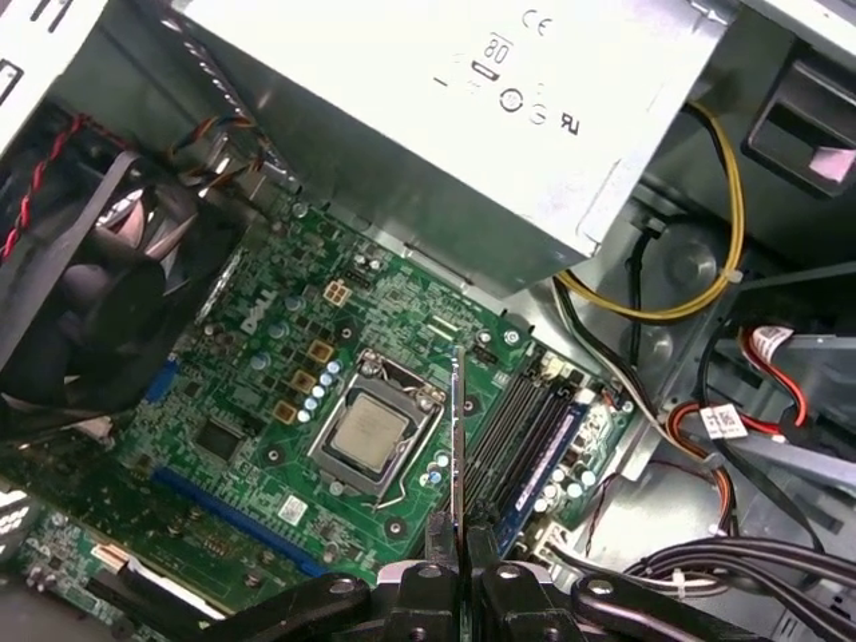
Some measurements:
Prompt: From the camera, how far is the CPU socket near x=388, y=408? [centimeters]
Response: approximately 27.8cm

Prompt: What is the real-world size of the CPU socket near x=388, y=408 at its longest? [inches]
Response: approximately 2.7in

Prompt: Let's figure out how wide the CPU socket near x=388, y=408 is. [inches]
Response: approximately 1.8in

